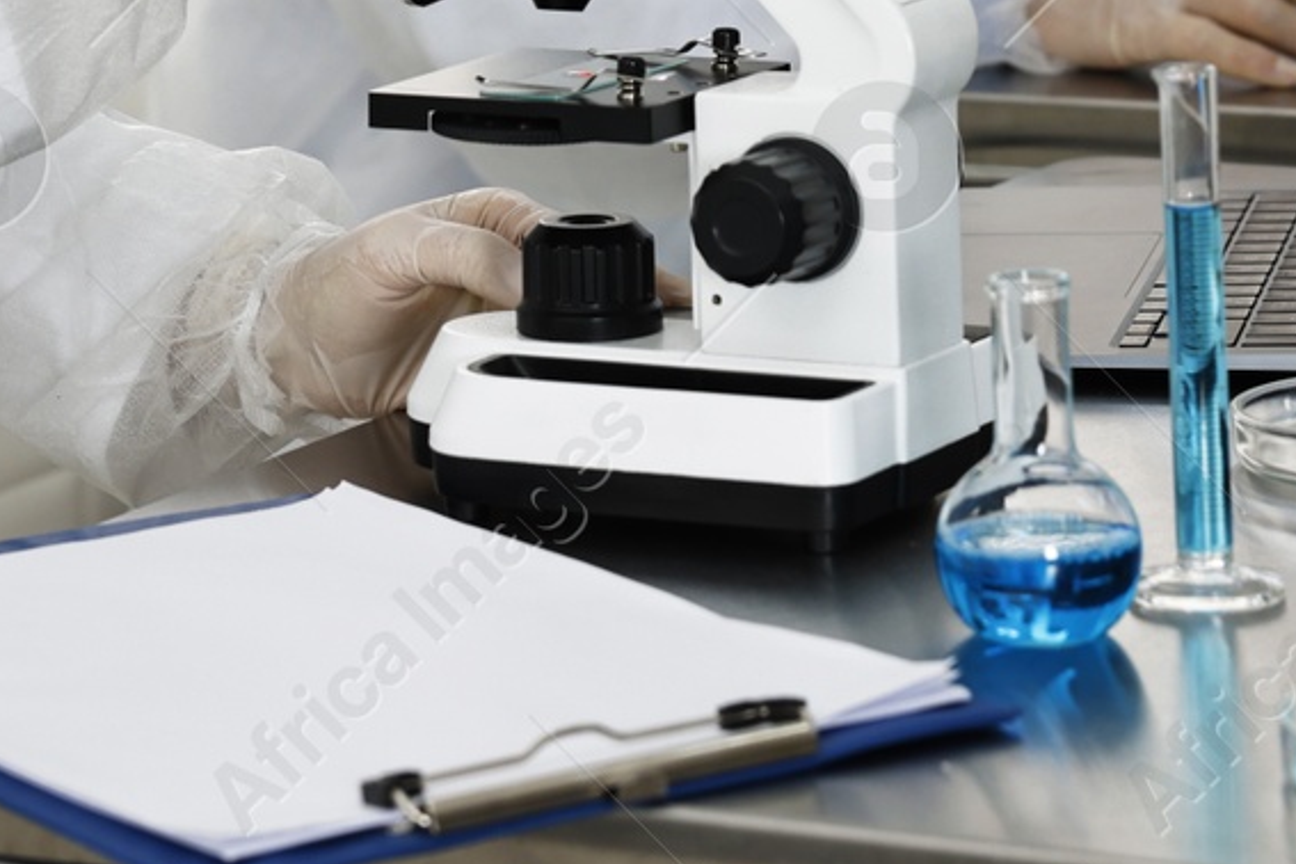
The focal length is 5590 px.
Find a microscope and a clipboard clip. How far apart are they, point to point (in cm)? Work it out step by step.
Microscope: pixel (769, 133), depth ≈ 134.8 cm
Clipboard clip: pixel (595, 769), depth ≈ 117.9 cm
Offset across the image ≈ 13.0 cm
Depth offset = 134.8 − 117.9 = 16.9 cm
Total distance = √(offset across the image² + depth offset²) = √(13.0² + 16.9²) = 21.3 cm
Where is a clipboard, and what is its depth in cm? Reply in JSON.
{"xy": [392, 794], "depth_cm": 116.9}
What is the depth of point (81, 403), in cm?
158.0
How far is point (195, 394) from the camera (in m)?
1.56
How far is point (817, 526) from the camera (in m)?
1.32
